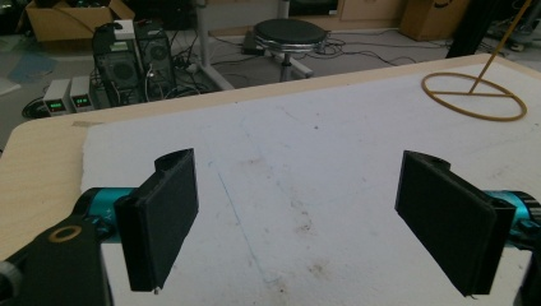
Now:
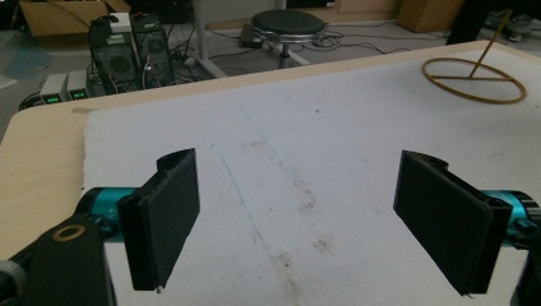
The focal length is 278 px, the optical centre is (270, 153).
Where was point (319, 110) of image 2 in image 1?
[318, 126]
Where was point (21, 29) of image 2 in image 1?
[26, 35]
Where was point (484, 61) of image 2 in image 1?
[484, 76]
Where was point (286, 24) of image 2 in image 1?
[288, 34]
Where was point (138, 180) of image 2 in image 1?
hidden
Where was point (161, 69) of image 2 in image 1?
[163, 75]
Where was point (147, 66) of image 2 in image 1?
[149, 73]
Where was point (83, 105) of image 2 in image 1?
[84, 118]
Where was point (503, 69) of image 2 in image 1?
[503, 85]
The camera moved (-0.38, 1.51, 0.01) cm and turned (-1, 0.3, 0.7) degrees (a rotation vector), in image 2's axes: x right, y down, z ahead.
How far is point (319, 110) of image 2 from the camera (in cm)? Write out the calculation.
In image 1: (318, 126)
Lens distortion: small
Without the rotation = (318, 126) rotated by (1, -0.3, -0.7) degrees = (316, 121)
Parallax in y = 121 - 110 = 11 px
Pixels from centre = 121 - 153 = -32 px
Depth = (focal length · move down - pixels from centre · move ahead) / parallax = (278 · 1.51 - (-32) · 0.01) / 11 = (419.78 - (-0.32)) / 11 = 420.1 / 11 = 38.2 cm
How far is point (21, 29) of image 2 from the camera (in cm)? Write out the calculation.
In image 1: (26, 35)
Lens distortion: small
Without the rotation = (26, 35) rotated by (1, -0.3, -0.7) degrees = (20, 32)
Parallax in y = 32 - 29 = 3 px, too small to triangulate
Estimated depth ≈ 210.8 cm
